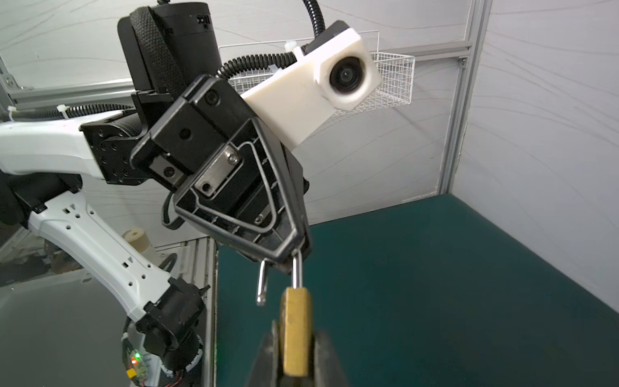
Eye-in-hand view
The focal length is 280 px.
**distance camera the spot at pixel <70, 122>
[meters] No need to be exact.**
Around 0.24 m

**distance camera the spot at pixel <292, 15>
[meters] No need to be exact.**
Around 0.58 m

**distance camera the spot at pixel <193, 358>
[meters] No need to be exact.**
Around 0.46 m

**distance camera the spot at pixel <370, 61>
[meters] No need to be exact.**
Around 0.16 m

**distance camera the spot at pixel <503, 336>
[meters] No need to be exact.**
Around 0.50 m

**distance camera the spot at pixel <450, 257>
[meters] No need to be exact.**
Around 0.66 m

